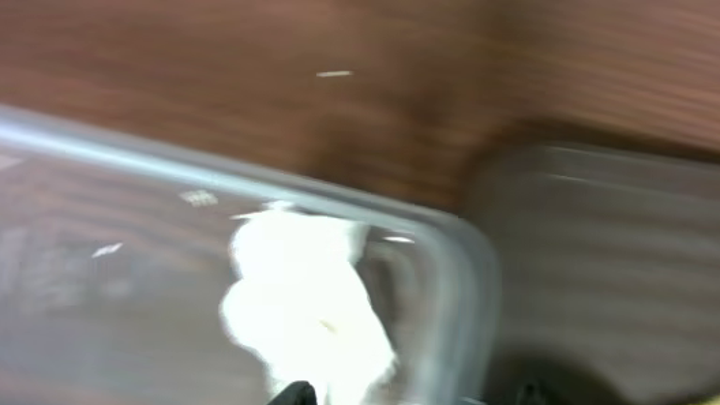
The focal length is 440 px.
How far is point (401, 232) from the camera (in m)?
0.214
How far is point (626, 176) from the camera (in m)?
0.212
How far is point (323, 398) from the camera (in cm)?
21.6
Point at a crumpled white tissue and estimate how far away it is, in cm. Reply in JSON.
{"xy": [306, 314], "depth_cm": 21.5}
